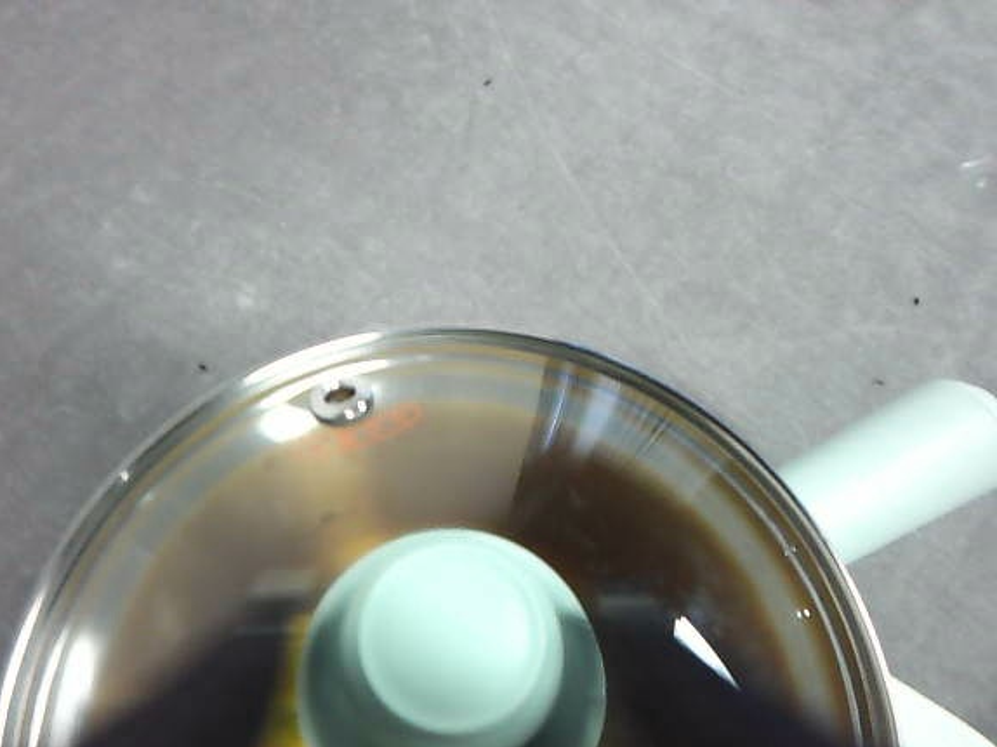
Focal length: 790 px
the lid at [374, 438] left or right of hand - Left
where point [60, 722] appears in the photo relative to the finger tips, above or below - Below
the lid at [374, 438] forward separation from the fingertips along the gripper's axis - 49 millimetres
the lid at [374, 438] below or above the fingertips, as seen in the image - Above
